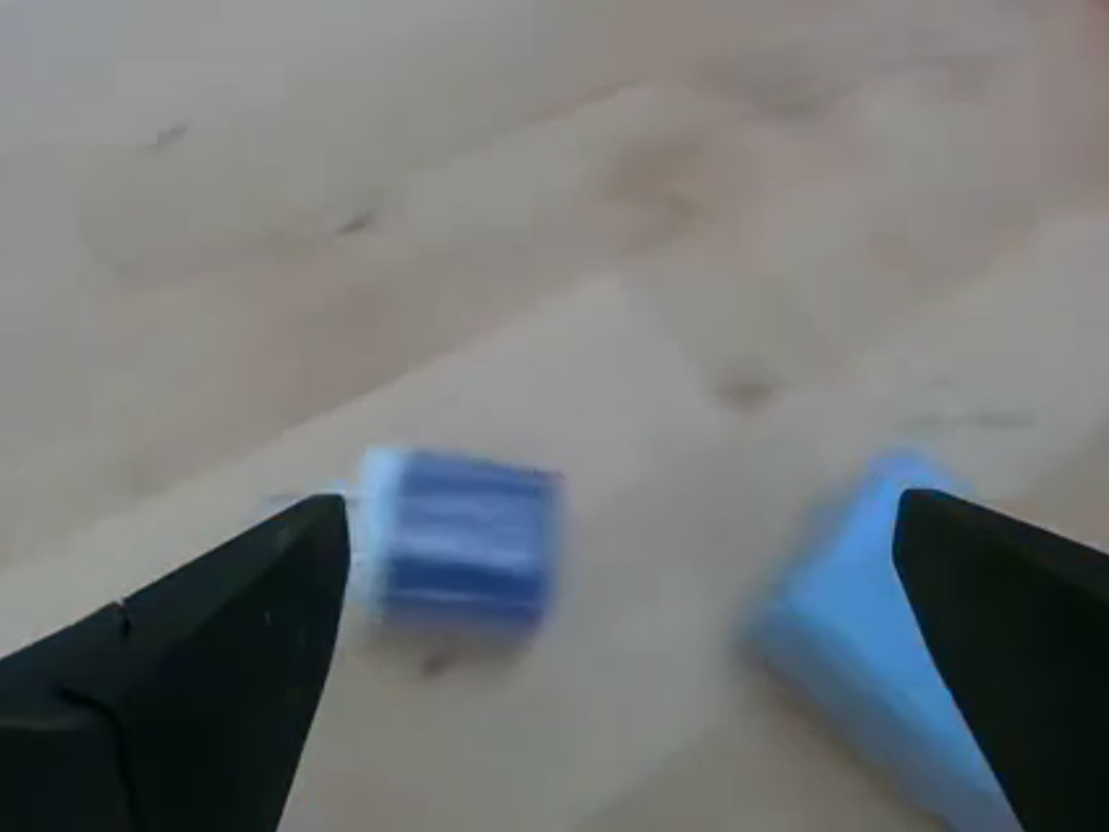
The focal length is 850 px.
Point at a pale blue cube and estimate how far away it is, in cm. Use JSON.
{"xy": [867, 613], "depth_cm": 14.7}
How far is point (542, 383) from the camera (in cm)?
18.8
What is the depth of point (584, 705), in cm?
16.0
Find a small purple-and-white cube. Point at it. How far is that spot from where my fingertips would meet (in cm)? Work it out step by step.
Where the fingertips would meet: at (619, 520), depth: about 11.0 cm
Small purple-and-white cube: at (459, 542), depth: about 13.9 cm
Forward = object depth - fingertip depth = 13.9 - 11.0 = 2.9 cm
Right of the fingertips: about -2.3 cm
Down from the fingertips: about 0.9 cm
Distance = sqrt(forward^2 + right^2 + down^2) = sqrt(2.9^2 + (-2.3)^2 + 0.9^2) = 3.8 cm
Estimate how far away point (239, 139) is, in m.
0.21
